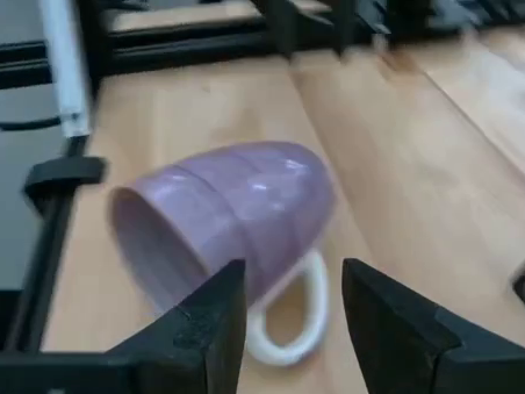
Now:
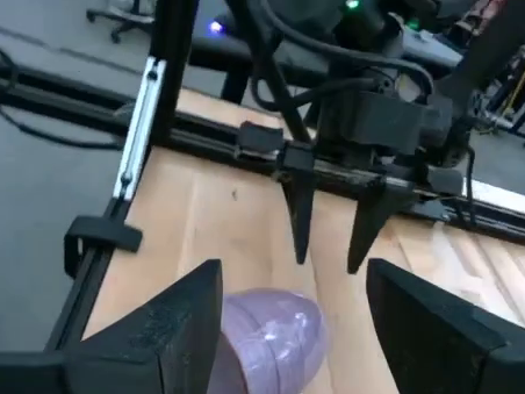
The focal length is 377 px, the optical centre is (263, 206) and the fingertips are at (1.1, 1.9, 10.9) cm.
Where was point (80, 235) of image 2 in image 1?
[40, 182]
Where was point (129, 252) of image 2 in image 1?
[93, 184]
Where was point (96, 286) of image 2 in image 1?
[64, 227]
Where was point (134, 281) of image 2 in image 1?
[104, 208]
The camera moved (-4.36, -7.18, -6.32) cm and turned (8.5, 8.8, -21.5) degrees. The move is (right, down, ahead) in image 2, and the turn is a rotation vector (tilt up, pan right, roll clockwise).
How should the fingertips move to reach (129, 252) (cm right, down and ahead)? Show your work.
In image 1: (93, 184)
Lens distortion: small
Without the rotation = (93, 184) rotated by (-8.5, -8.8, 21.5) degrees = (33, 163)
Parallax in x = 33 − 129 = -96 px
Pixels from centre = 33 − 263 = -230 px
Depth = (focal length × move right − pixels from centre × move ahead) / parallax = (377 × (-4.36) − (-230) × (-6.32)) / (-96) = (-1643.72 − 1453.6) / (-96) = -3097.32 / (-96) = 32.3 cm
Right of the camera = (x − centre x) × depth / focal length = (129 − 263) × 32.3 / 377 = -11.5 cm
Down from the camera = (y − centre y) × depth / focal length = (252 − 206) × 32.3 / 377 = 3.9 cm
From the fingertips = (right, down, depth) − fingertips = (-11.5, 3.9, 32.3) − (1.1, 1.9, 10.9) = (-12.6, 2.0, 21.4) cm
Would closing now pinch that exact spot? no
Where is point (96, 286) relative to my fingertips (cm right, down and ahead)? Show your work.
In image 1: (64, 227)
Lens distortion: small
Without the rotation = (64, 227) rotated by (-8.5, -8.8, 21.5) degrees = (-21, 193)
Parallax in x = -21 − 96 = -117 px
Pixels from centre = -21 − 263 = -284 px
Depth = (focal length × move right − pixels from centre × move ahead) / parallax = (377 × (-4.36) − (-284) × (-6.32)) / (-117) = (-1643.72 − 1794.88) / (-117) = -3438.6 / (-117) = 29.4 cm
Right of the camera = (x − centre x) × depth / focal length = (96 − 263) × 29.4 / 377 = -13.0 cm
Down from the camera = (y − centre y) × depth / focal length = (286 − 206) × 29.4 / 377 = 6.2 cm
From the fingertips = (right, down, depth) − fingertips = (-13.0, 6.2, 29.4) − (1.1, 1.9, 10.9) = (-14.1, 4.3, 18.5) cm
Would closing now pinch that exact spot? no
